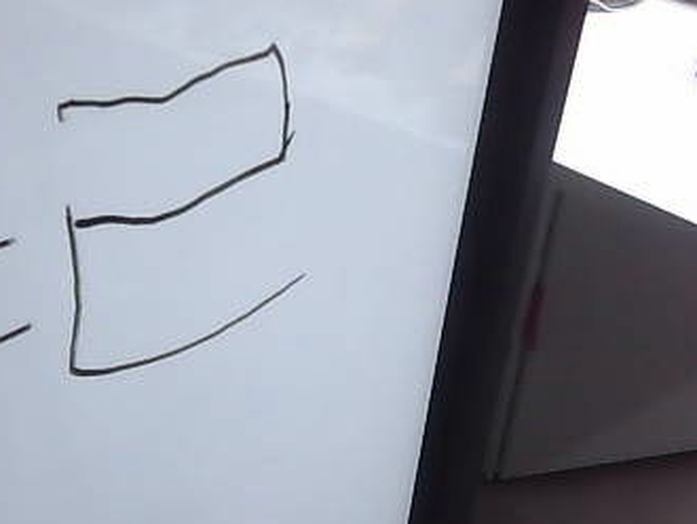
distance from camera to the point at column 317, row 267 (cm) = 35.4
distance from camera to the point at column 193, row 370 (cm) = 32.3
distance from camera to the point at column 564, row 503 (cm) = 158.2
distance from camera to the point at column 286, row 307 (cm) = 34.9
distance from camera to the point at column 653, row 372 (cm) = 155.6
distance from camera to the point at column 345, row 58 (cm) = 31.8
